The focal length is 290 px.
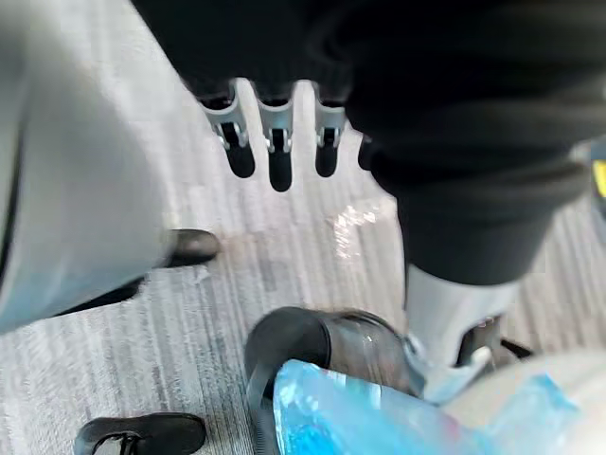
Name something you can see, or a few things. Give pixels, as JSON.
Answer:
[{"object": "bin", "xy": [303, 346]}, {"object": "bag", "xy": [369, 421]}]

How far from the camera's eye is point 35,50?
0.140 m

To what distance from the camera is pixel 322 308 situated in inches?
23.86

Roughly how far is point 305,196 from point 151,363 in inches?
16.54

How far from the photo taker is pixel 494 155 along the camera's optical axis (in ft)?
0.152

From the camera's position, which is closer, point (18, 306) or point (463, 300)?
point (463, 300)

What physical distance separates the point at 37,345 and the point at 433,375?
1.958ft

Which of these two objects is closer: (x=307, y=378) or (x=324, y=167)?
(x=324, y=167)

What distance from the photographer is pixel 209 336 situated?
0.525 m

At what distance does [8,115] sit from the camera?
4.51 inches

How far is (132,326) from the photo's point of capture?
484 mm

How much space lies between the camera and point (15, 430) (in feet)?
1.368

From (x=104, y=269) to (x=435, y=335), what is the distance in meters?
0.214

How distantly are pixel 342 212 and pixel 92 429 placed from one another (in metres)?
0.569

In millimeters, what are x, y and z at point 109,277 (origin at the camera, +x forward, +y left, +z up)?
(209, 148, -30)

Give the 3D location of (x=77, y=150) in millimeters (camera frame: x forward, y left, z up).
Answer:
(156, 128, 47)

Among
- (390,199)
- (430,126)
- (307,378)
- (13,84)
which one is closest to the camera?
(430,126)

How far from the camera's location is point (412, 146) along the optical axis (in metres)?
0.051
